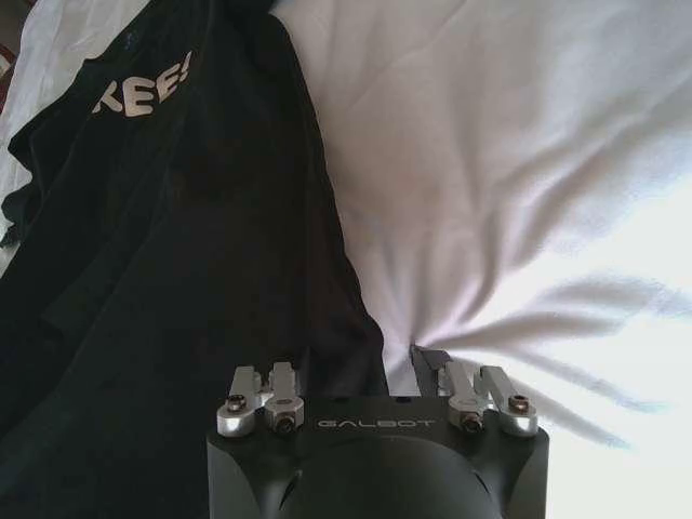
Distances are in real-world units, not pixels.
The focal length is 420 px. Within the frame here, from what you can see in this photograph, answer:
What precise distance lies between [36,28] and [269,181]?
1326 mm

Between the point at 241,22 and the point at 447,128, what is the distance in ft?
0.790

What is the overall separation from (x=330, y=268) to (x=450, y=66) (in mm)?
145

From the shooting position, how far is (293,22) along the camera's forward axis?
0.358 m

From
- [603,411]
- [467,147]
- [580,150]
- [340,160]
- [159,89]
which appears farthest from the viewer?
[159,89]

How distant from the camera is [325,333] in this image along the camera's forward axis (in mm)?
234

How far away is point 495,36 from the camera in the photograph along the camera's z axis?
0.806 ft

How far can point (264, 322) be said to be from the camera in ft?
0.841

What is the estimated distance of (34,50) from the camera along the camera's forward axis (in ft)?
3.347

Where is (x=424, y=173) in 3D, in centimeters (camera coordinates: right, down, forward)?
(4.9, -5.2, 25.0)

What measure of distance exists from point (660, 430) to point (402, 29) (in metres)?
0.270

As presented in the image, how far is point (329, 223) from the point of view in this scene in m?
0.262

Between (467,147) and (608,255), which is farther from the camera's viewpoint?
(467,147)

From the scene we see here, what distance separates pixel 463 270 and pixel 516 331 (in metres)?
0.040

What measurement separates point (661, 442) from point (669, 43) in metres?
0.177

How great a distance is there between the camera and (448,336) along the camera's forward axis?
22.1 cm

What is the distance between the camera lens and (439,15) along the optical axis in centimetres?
27.2

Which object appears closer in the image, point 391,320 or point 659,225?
point 659,225

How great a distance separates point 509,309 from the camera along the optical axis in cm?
20.9

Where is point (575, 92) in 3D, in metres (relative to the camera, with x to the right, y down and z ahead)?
(0.120, -0.087, 0.213)

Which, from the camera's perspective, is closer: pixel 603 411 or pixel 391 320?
pixel 603 411

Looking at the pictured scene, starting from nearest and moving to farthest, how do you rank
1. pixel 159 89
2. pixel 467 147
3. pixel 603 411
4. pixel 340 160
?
pixel 603 411 < pixel 467 147 < pixel 340 160 < pixel 159 89

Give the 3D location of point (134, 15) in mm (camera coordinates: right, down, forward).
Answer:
(-314, -376, 639)
